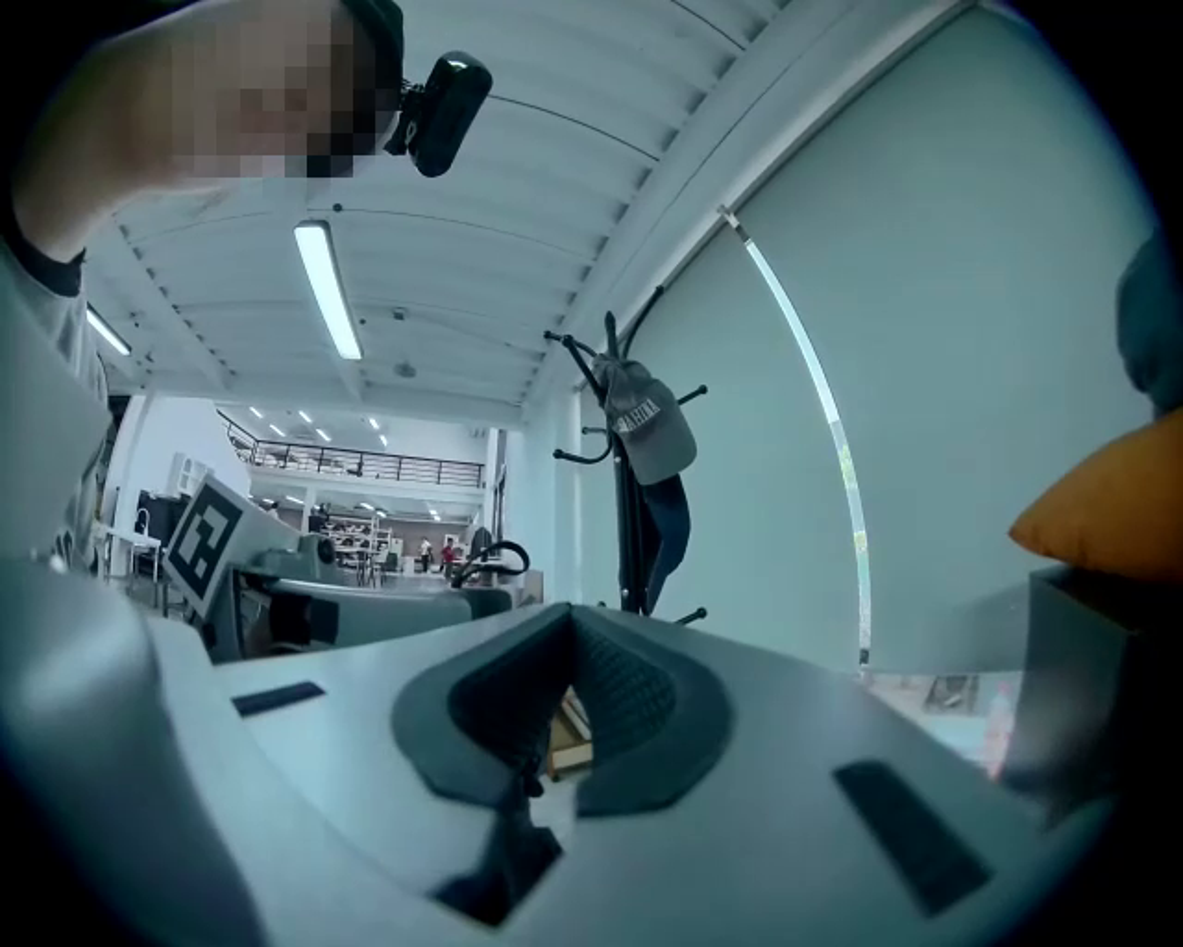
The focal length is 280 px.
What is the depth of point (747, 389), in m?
0.94
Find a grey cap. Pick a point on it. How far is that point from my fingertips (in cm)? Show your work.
Where the fingertips would meet: at (563, 602), depth ≈ 10.7 cm
Grey cap: at (642, 409), depth ≈ 42.1 cm
Ahead = object depth - fingertip depth = 42.1 - 10.7 = 31.4 cm
Right of the fingertips ≈ 10.3 cm
Down from the fingertips ≈ -15.0 cm
Total distance = √(ahead² + right² + down²) = √(31.4² + 10.3² + (-15.0)²) = 36.3 cm
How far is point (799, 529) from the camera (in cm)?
72.3
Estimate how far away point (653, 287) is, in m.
1.39
